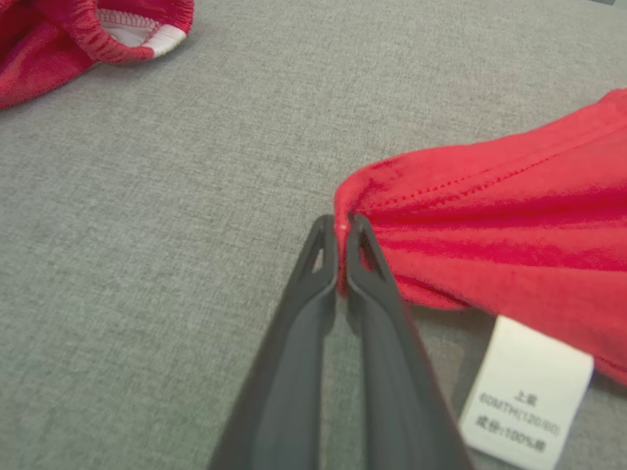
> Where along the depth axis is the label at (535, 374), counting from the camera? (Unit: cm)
10 centimetres.
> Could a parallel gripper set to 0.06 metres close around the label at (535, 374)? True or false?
True.
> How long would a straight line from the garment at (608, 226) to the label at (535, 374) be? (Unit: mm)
65 millimetres.
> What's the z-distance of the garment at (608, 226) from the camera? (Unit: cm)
13 centimetres.
